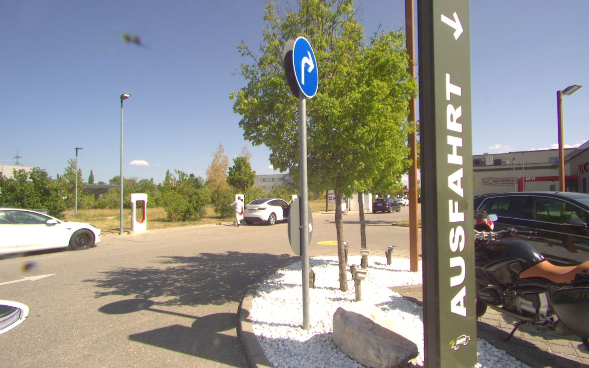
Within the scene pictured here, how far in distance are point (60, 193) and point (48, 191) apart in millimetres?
650

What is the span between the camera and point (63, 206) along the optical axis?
44.6 ft

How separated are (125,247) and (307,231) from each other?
7332 millimetres

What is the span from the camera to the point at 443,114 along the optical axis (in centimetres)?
209

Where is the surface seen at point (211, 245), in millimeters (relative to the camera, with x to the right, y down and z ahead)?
(-2774, 1792, 9976)

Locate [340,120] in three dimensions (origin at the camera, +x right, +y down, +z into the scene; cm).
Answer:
(53, -77, 347)

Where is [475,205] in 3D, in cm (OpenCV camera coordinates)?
(137, 12, 228)

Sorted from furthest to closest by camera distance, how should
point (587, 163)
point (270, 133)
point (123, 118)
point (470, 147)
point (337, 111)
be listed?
point (587, 163)
point (123, 118)
point (270, 133)
point (337, 111)
point (470, 147)

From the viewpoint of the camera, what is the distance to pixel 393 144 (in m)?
4.00

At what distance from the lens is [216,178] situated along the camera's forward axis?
3993 cm

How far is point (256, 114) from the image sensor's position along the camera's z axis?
406cm

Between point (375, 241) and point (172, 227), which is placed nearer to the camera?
point (375, 241)

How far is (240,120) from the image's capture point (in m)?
4.47

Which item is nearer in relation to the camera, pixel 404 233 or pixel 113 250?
pixel 113 250

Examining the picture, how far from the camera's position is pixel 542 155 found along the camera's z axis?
187ft

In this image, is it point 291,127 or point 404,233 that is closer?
point 291,127

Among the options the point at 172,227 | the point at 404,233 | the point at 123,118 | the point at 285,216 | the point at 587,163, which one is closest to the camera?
the point at 404,233

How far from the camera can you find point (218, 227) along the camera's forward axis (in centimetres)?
1722

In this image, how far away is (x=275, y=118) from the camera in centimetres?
436

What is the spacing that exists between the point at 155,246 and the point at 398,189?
8.33 m

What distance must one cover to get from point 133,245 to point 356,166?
30.9 ft

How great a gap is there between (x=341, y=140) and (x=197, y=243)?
841cm

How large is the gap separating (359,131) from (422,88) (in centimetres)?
176
